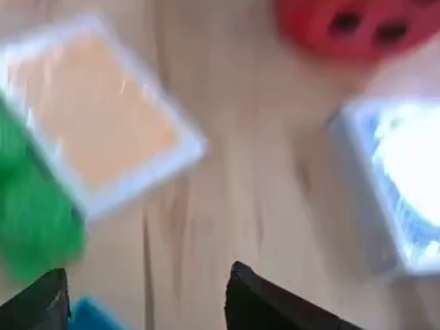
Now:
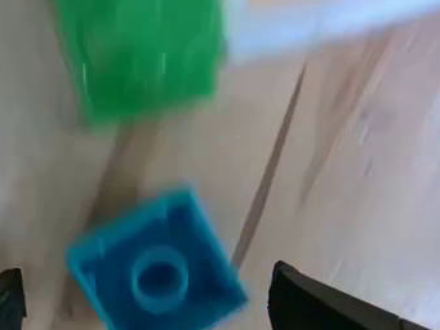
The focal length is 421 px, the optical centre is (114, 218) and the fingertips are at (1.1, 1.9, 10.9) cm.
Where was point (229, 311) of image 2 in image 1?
out of view
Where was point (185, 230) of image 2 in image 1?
[94, 324]
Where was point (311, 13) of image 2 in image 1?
[125, 178]
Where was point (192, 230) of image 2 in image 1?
[100, 321]
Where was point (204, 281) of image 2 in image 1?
out of view
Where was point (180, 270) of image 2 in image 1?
out of view
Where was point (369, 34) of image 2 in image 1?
[173, 180]
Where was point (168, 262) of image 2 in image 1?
out of view
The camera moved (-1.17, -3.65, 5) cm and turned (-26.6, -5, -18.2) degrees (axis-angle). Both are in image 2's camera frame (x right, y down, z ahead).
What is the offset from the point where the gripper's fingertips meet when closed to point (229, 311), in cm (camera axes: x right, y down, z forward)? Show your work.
In image 1: out of view, so can't triangulate
Depth ≈ 10.4 cm
Right of the camera = (x − centre x) × depth / focal length = (229 − 114) × 10.4 / 421 = 2.8 cm
Down from the camera = (y − centre y) × depth / focal length = (311 − 218) × 10.4 / 421 = 2.3 cm
Offset = (right, down, depth) − fingertips = (2.8, 2.3, 10.4) − (1.1, 1.9, 10.9) = (1.7, 0.4, -0.5) cm
Between the fingers? yes
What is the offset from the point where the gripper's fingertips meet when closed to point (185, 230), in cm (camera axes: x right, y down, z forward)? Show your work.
In image 1: (94, 324)
Lens distortion: small
Corrected for the turn = (94, 324) rotated by (26.6, 5, 18.2) degrees = (130, 122)
Disparity in y = 122 − 230 = -108 px
Pixels from centre = 122 − 218 = -96 px
Depth = (focal length × move down − pixels from centre × move ahead) / disparity = (421 × (-3.65) − (-96) × 5) / (-108) = (-1536.65 − (-480)) / (-108) = -1056.65 / (-108) = 9.8 cm
Right of the camera = (x − centre x) × depth / focal length = (185 − 114) × 9.8 / 421 = 1.7 cm
Down from the camera = (y − centre y) × depth / focal length = (230 − 218) × 9.8 / 421 = 0.3 cm
Offset = (right, down, depth) − fingertips = (1.7, 0.3, 9.8) − (1.1, 1.9, 10.9) = (0.6, -1.6, -1.1) cm
Between the fingers? no
